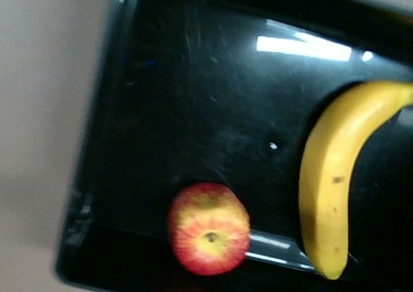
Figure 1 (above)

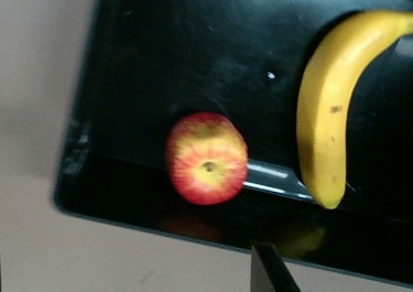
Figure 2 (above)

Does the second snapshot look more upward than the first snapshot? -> no
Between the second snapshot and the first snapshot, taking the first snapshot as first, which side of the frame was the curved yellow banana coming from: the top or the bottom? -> the bottom
